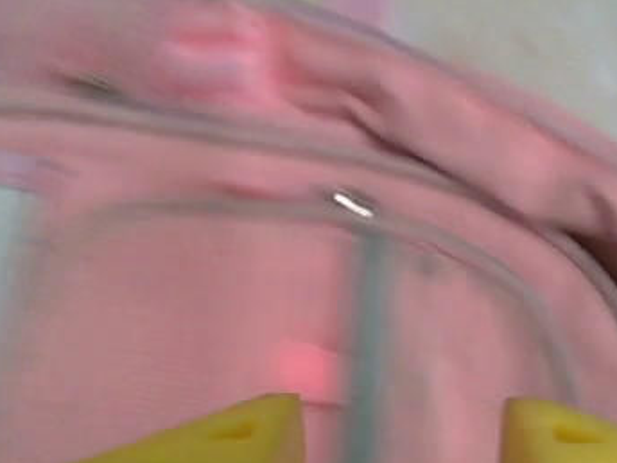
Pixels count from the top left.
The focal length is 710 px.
1. Q: distance between the bag at column 194, row 332 and the spot at pixel column 110, row 241 in millimetres? Reply in plain English.
The estimated distance from the spot at pixel column 110, row 241 to the bag at column 194, row 332 is 37 millimetres.
2. Camera-to-spot at pixel column 417, row 162 range in millimetres? Reply in plain English.
The image puts the spot at pixel column 417, row 162 at a depth of 218 millimetres.
3. So how far is the spot at pixel column 219, row 117 from the spot at pixel column 515, row 384 in millimetres? Reply in plain English.
Measured point to point, the spot at pixel column 219, row 117 and the spot at pixel column 515, row 384 are 119 millimetres apart.
4. Now find how far the spot at pixel column 192, row 194 is from the spot at pixel column 130, row 295. I need it in millimetres. Reply in plain English.
The spot at pixel column 130, row 295 and the spot at pixel column 192, row 194 are 33 millimetres apart.
